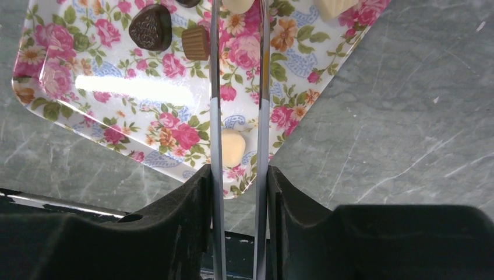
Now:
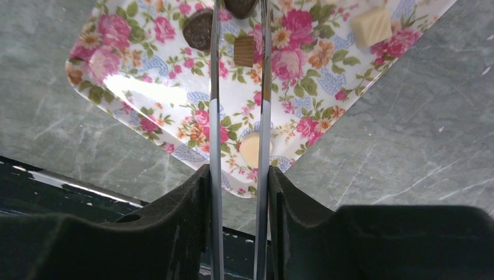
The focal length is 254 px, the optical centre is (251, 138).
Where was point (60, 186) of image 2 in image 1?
[42, 206]
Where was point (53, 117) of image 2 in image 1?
[19, 139]
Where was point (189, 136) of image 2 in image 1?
[159, 141]
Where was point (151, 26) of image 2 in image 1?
[94, 31]
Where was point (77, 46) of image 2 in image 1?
[18, 63]
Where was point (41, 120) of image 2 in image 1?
[7, 143]
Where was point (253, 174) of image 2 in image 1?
[233, 172]
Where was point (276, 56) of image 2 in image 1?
[233, 43]
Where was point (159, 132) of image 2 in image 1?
[126, 141]
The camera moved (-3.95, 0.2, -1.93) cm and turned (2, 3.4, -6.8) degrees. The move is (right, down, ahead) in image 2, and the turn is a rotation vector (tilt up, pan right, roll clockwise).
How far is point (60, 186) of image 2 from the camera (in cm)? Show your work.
Same point in image 1: (42, 206)
Lens distortion: small
Without the rotation = (42, 206) rotated by (-2, -3.4, 6.8) degrees = (6, 192)
Disparity in x = 6 - 60 = -54 px
Pixels from centre = 6 - 251 = -245 px
Depth = (focal length * move right - pixels from centre * move ahead) / disparity = (254 * (-3.95) - (-245) * (-1.93)) / (-54) = (-1003.3 - 472.85) / (-54) = -1476.15 / (-54) = 27.3 cm
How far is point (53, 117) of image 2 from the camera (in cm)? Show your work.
Same point in image 1: (19, 139)
Lens distortion: small
Without the rotation = (19, 139) rotated by (-2, -3.4, 6.8) degrees = (-9, 118)
Disparity in x = -9 - 53 = -62 px
Pixels from centre = -9 - 251 = -260 px
Depth = (focal length * move right - pixels from centre * move ahead) / disparity = (254 * (-3.95) - (-260) * (-1.93)) / (-62) = (-1003.3 - 501.8) / (-62) = -1505.1 / (-62) = 24.3 cm
